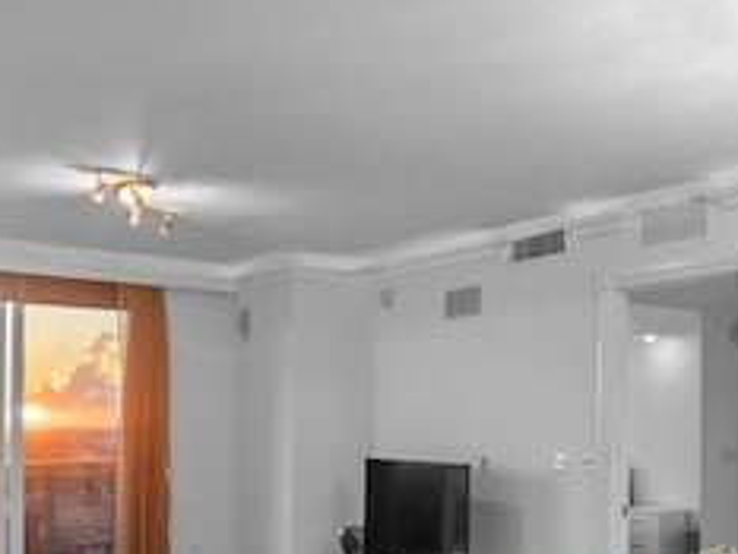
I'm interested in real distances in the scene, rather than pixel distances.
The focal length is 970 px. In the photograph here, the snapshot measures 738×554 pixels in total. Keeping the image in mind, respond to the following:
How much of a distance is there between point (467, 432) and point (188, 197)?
2167 mm

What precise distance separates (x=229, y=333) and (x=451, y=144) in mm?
4052

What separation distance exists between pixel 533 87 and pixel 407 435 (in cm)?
374

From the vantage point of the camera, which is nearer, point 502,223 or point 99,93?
point 99,93

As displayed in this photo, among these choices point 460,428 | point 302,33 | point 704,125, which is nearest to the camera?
point 302,33

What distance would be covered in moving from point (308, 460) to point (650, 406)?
380 cm

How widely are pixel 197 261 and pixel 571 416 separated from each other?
3.29 metres

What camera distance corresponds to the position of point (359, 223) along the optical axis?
5.83 meters

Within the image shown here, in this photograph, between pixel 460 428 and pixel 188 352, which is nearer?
pixel 460 428

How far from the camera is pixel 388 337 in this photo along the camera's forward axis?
23.0ft

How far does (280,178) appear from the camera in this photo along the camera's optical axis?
489cm

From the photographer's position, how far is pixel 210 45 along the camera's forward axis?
327 centimetres

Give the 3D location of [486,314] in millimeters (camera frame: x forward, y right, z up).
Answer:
(5978, 740, -242)

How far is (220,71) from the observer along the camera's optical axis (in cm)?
348

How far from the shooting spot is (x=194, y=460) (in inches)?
299

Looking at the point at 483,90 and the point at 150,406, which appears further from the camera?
the point at 150,406

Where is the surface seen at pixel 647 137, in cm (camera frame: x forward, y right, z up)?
(389, 114, 56)

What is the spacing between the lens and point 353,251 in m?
6.80

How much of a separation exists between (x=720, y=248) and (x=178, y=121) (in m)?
2.40

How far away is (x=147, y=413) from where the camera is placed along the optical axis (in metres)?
7.31

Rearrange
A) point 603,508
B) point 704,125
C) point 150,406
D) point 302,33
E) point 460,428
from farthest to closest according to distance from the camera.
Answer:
point 150,406 → point 460,428 → point 603,508 → point 704,125 → point 302,33

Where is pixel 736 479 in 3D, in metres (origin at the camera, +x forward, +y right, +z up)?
(7.81, 3.16, -1.73)

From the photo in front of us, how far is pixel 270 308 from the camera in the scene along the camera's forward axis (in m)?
7.27
